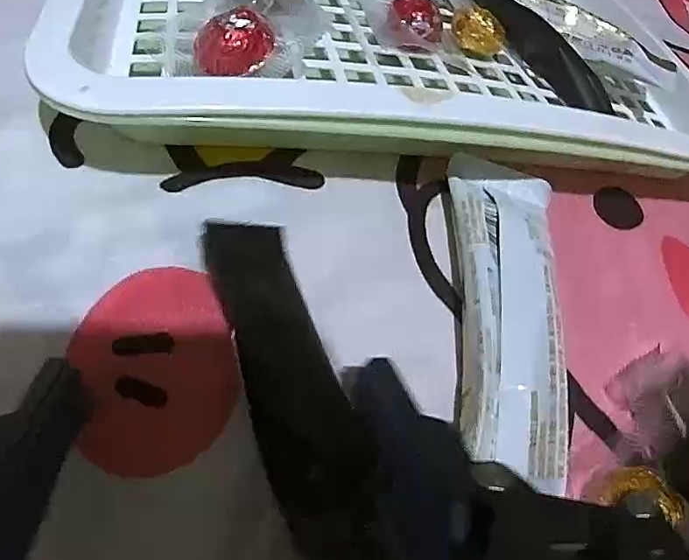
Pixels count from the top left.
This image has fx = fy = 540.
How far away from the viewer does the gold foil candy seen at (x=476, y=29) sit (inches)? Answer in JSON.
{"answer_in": 8.2}

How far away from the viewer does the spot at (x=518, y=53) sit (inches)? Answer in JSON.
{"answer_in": 9.0}

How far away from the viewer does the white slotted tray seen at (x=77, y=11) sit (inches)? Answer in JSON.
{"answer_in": 5.5}

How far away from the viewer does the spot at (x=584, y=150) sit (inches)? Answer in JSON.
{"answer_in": 6.6}

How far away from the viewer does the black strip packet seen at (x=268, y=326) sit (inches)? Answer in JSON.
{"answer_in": 5.1}

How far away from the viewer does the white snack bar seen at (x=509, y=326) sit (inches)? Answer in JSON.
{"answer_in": 5.8}

